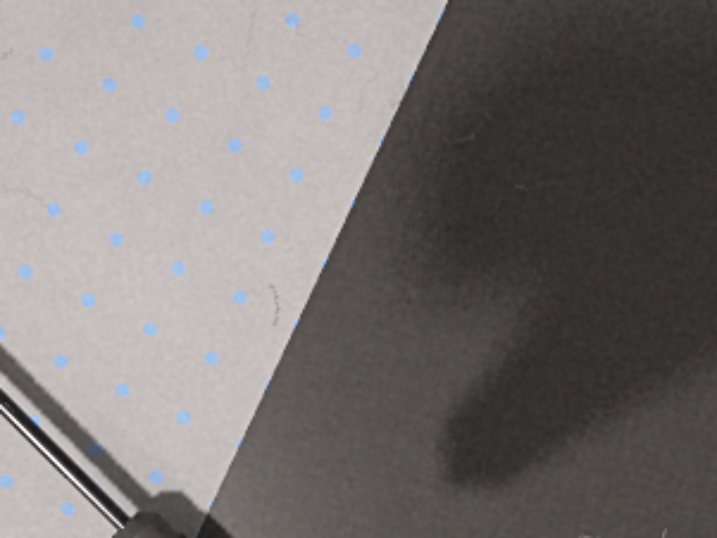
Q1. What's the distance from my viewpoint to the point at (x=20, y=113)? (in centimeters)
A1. 21.0 cm

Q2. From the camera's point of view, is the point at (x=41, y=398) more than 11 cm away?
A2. yes

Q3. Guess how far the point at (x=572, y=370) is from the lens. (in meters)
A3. 0.214 m

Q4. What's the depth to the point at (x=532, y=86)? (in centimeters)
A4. 21.5 cm

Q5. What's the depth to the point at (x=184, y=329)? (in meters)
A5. 0.210 m

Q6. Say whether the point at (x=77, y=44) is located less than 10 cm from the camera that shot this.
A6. no

